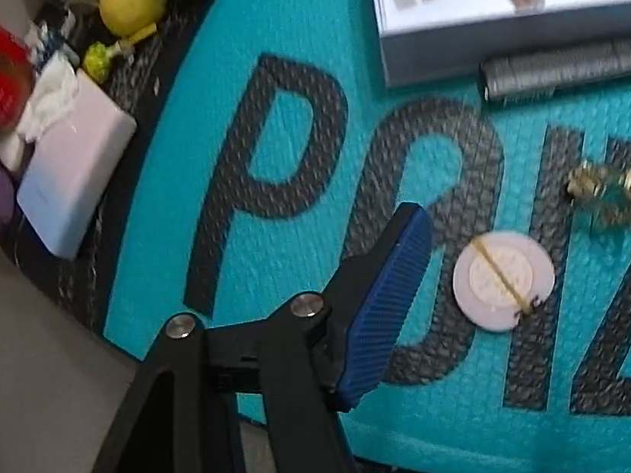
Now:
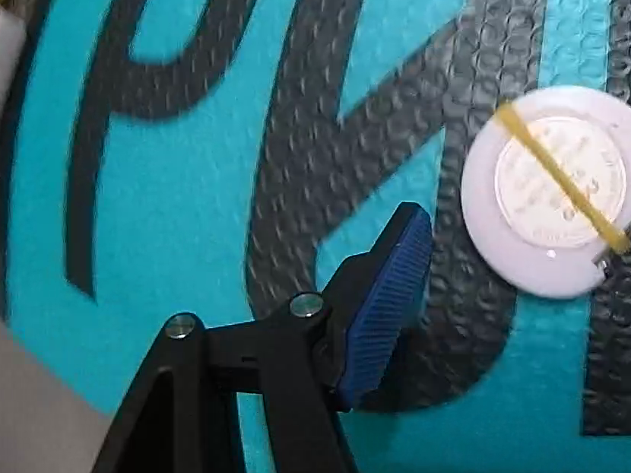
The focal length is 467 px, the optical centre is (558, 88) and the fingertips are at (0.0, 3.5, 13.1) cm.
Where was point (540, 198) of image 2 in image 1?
[490, 283]
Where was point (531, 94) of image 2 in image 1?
[489, 232]
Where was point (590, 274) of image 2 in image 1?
[512, 321]
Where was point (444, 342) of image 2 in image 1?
[436, 349]
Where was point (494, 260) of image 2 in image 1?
[465, 309]
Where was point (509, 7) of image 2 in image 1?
[482, 184]
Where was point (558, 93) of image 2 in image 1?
[502, 233]
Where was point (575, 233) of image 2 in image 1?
[505, 300]
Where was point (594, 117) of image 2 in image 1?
[519, 247]
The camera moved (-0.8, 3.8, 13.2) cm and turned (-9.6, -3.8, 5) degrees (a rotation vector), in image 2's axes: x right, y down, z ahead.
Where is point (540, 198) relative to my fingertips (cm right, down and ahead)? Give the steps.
In image 1: (490, 283)
Lens distortion: too large to triangulate
Depth by eye ≈ 11.5 cm
Right of the camera = (x - centre x) · depth / focal length = (540 - 558) · 11.5 / 467 = -0.4 cm
Down from the camera = (y - centre y) · depth / focal length = (198 - 88) · 11.5 / 467 = 2.7 cm
From the fingertips = (right, down, depth) - fingertips = (-0.4, 2.7, 11.5) - (0.0, 3.5, 13.1) = (-0.4, -0.8, -1.6) cm
Would closing now pinch that exact spot? maybe
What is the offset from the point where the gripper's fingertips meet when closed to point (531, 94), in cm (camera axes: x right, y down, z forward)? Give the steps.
In image 1: (489, 232)
Lens distortion: too large to triangulate
Depth by eye ≈ 12.2 cm
Right of the camera = (x - centre x) · depth / focal length = (531 - 558) · 12.2 / 467 = -0.7 cm
Down from the camera = (y - centre y) · depth / focal length = (94 - 88) · 12.2 / 467 = 0.2 cm
From the fingertips = (right, down, depth) - fingertips = (-0.7, 0.2, 12.2) - (0.0, 3.5, 13.1) = (-0.7, -3.3, -0.9) cm
Would closing now pinch that exact spot? no
